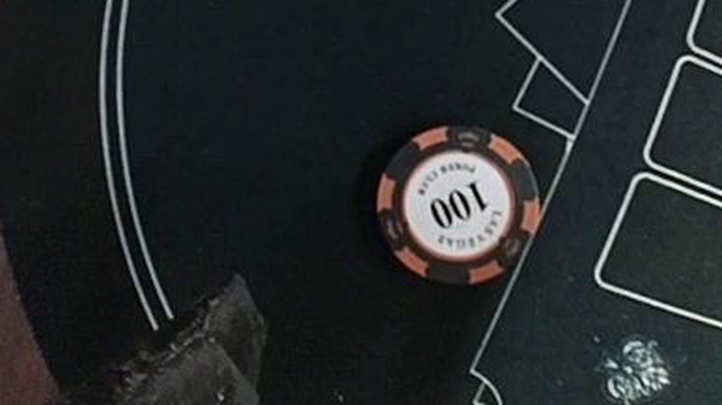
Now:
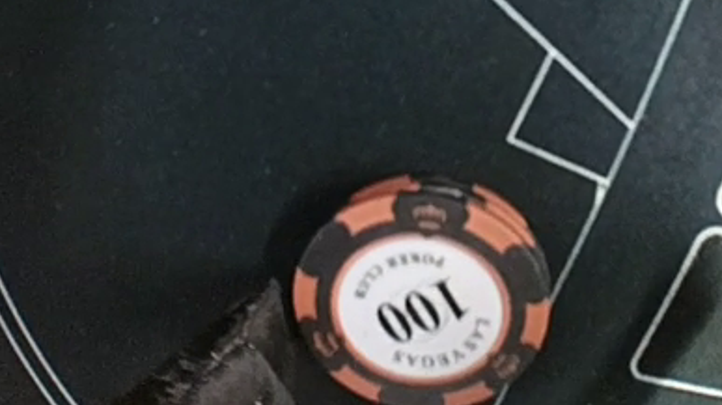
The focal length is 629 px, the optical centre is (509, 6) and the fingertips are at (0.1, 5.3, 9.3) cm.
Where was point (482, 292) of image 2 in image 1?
[497, 191]
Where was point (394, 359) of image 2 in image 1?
[439, 241]
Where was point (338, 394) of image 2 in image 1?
[398, 271]
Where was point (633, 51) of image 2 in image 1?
[587, 59]
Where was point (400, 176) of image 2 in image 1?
[446, 127]
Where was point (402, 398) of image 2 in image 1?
[441, 273]
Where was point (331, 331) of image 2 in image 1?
[399, 219]
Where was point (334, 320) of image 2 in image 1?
[403, 210]
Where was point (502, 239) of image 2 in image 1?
[511, 155]
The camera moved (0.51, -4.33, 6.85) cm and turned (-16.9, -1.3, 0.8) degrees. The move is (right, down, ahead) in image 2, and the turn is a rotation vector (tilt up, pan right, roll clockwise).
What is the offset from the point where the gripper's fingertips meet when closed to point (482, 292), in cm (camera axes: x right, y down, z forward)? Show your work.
In image 1: (497, 191)
Lens distortion: significant, but it mostly cancels in the depth
Without the rotation = (497, 191) rotated by (16.9, 1.3, -0.8) degrees = (513, 0)
Parallax in y = 0 - 292 = -292 px
Pixels from centre = 0 - 6 = -6 px
Depth = (focal length * move down - pixels from centre * move ahead) / parallax = (629 * (-4.33) - (-6) * 6.85) / (-292) = (-2723.57 - (-41.1)) / (-292) = -2682.47 / (-292) = 9.2 cm
Right of the camera ≈ -0.4 cm
Down from the camera ≈ 4.5 cm
Offset = (right, down, depth) - fingertips = (-0.4, 4.5, 9.2) - (0.1, 5.3, 9.3) = (-0.5, -0.8, -0.1) cm
If I closed now, would that point be between the fingertips? yes
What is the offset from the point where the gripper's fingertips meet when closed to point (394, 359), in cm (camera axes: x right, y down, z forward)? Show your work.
In image 1: (439, 241)
Lens distortion: too large to triangulate
Estimated depth ≈ 8.8 cm
Right of the camera ≈ -1.8 cm
Down from the camera ≈ 5.6 cm
Offset = (right, down, depth) - fingertips = (-1.8, 5.6, 8.8) - (0.1, 5.3, 9.3) = (-1.9, 0.3, -0.5) cm
If I closed now, would that point be between the fingertips? yes
